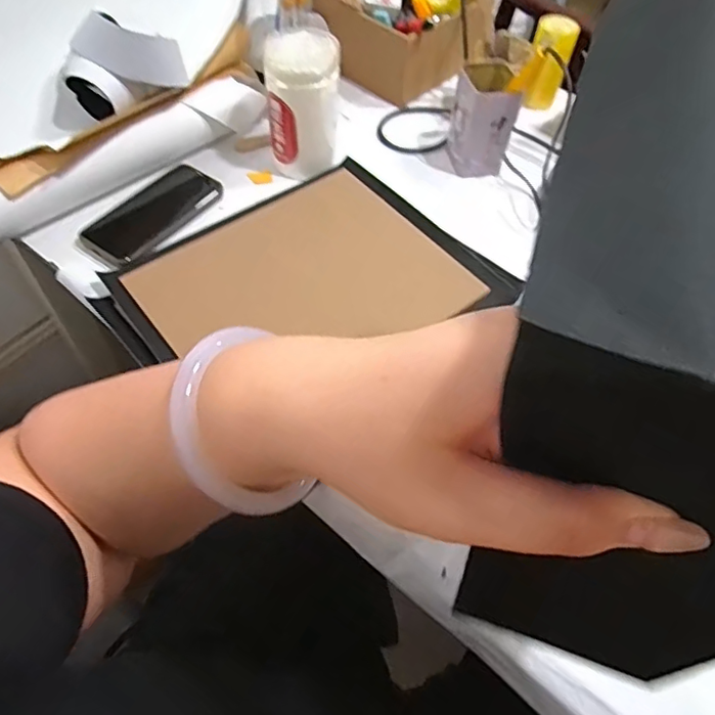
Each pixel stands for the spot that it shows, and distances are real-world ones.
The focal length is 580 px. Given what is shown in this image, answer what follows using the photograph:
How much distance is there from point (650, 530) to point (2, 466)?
0.323m

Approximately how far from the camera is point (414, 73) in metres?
0.790

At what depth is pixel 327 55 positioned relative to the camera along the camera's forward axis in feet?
2.041

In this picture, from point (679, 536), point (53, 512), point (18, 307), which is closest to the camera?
point (679, 536)

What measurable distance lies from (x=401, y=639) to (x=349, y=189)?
0.553 metres

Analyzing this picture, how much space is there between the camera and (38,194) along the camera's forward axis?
2.037 feet

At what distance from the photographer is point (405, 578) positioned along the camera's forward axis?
0.487 metres

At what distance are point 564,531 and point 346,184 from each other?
616 mm

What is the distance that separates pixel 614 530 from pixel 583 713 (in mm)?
349

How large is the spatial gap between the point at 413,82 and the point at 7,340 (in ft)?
2.455

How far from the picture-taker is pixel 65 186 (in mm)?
639

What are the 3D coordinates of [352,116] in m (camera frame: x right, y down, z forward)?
(-0.007, -0.338, 0.813)

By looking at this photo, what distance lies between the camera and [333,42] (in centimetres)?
62.9

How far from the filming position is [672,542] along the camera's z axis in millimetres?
162

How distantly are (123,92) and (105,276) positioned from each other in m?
0.212

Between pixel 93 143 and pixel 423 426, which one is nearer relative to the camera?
pixel 423 426

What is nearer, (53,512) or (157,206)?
(53,512)

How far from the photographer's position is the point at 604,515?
162 millimetres

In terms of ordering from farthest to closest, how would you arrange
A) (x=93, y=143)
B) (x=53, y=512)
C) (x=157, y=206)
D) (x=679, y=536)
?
1. (x=157, y=206)
2. (x=93, y=143)
3. (x=53, y=512)
4. (x=679, y=536)

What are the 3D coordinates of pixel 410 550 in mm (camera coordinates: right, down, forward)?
(44, 159, 480)

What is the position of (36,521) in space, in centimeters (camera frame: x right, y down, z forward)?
(-15.3, 7.8, 27.6)

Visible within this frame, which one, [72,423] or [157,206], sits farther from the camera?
[157,206]

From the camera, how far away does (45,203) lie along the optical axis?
2.079 ft
